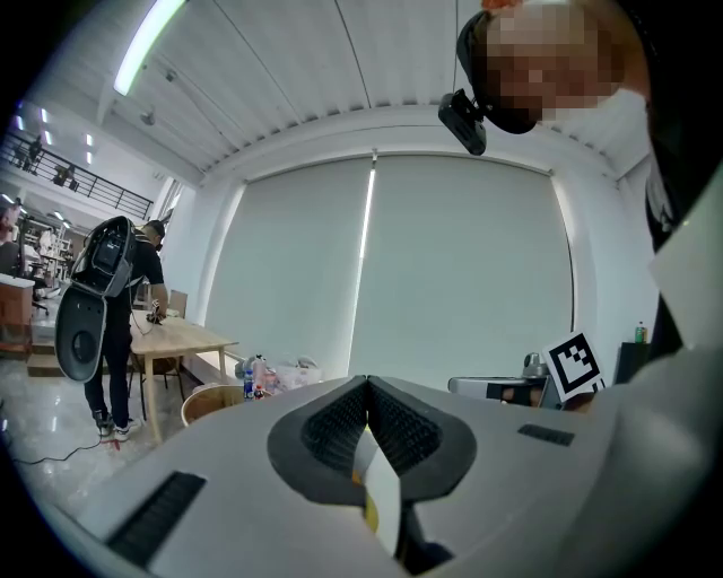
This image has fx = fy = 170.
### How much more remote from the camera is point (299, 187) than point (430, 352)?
About 1.6 ft

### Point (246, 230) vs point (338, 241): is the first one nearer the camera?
No

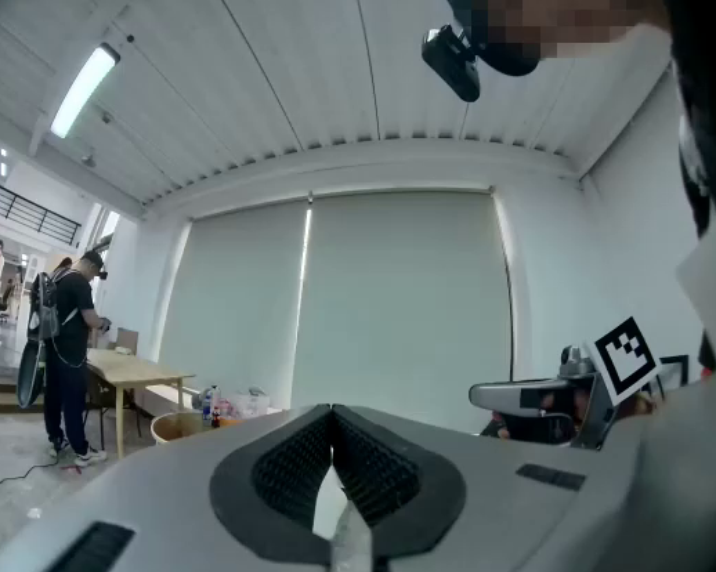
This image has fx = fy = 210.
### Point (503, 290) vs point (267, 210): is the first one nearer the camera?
Yes

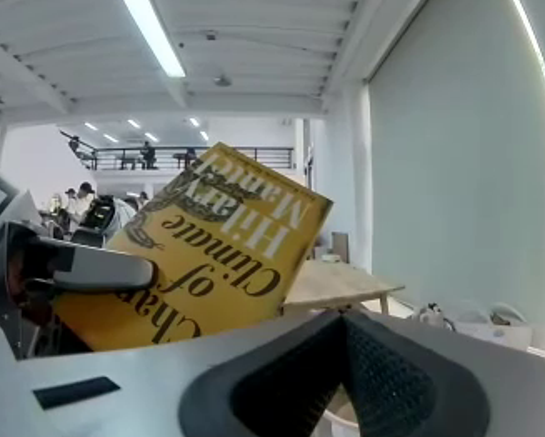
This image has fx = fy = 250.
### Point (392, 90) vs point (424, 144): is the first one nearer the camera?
No

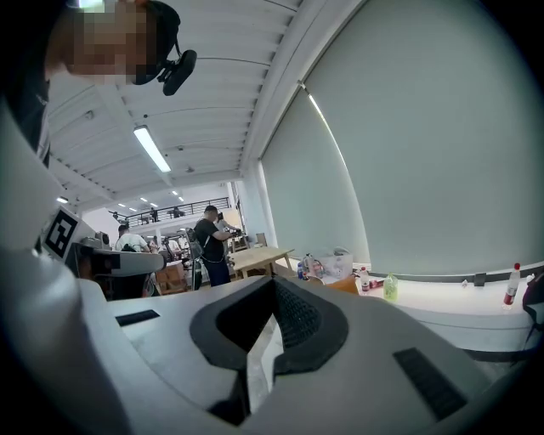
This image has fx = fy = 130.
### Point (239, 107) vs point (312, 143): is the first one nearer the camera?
No

